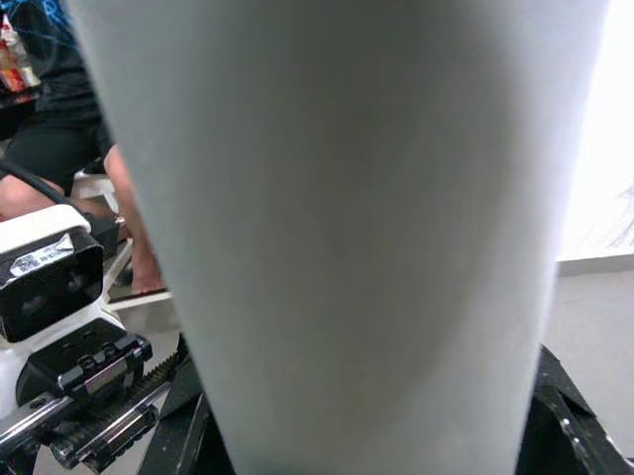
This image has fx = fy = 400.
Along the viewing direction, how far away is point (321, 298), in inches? 1.7 inches
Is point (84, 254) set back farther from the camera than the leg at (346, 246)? yes
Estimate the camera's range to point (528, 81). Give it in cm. 3.6 centimeters
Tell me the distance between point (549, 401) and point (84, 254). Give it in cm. 17.7 centimeters
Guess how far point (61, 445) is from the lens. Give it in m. 0.176 meters
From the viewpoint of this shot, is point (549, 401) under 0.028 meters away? no
